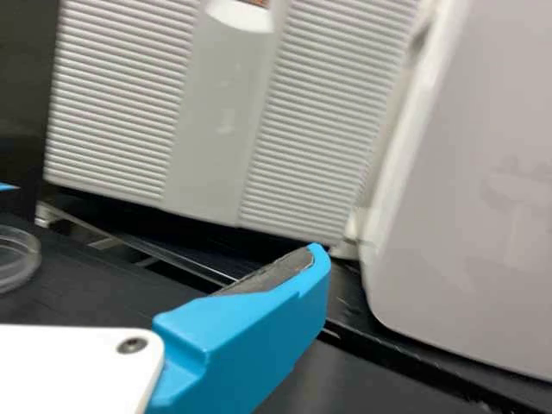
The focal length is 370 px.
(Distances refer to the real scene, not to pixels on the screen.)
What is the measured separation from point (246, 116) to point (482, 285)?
0.843 ft

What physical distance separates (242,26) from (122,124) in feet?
0.488

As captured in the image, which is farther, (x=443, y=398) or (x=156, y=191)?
(x=156, y=191)

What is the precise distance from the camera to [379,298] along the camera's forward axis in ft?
1.102

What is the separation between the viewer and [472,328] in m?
0.328

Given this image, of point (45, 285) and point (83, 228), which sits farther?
point (83, 228)

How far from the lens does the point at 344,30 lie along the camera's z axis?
0.341m

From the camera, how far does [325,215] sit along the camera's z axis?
396 mm

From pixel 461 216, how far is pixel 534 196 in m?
0.052

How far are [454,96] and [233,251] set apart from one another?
0.268 metres

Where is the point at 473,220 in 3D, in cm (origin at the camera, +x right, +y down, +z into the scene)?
(15.8, 1.2, 30.5)

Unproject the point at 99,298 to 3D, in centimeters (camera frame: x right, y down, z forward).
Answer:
(-13.5, 7.1, 29.0)

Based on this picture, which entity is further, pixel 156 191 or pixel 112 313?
pixel 156 191

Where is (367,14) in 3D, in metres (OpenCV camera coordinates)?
(0.081, -0.171, 0.337)

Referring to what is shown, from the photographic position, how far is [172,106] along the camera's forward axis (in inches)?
14.33

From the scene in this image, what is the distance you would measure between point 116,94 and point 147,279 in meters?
0.178

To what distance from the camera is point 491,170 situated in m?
0.291

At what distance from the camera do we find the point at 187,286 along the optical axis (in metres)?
0.337

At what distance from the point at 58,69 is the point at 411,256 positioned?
36.2 centimetres

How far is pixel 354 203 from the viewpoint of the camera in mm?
395

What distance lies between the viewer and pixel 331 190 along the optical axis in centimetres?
38.8
